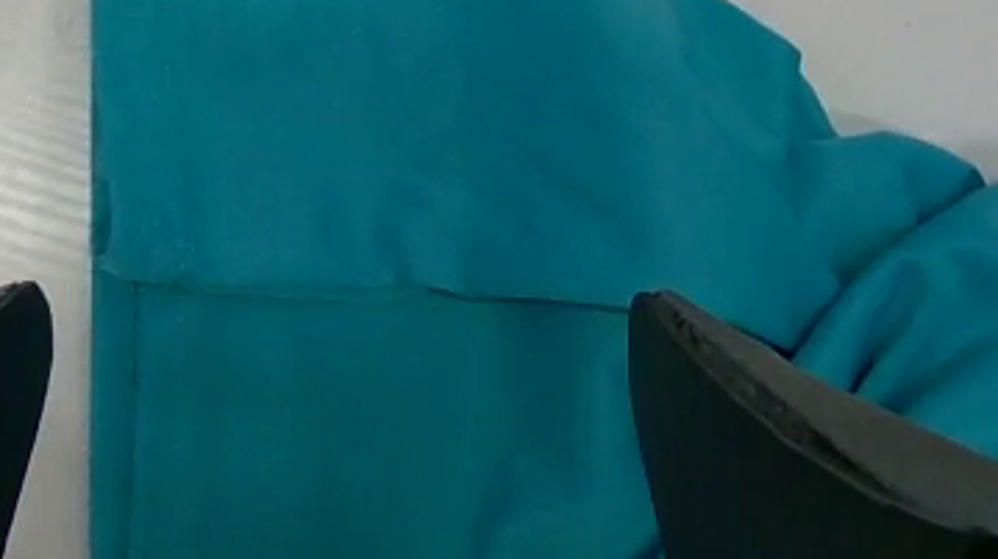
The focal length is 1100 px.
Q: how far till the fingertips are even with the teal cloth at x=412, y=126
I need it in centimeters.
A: Around 10.4 cm
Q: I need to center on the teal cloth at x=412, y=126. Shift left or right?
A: Right
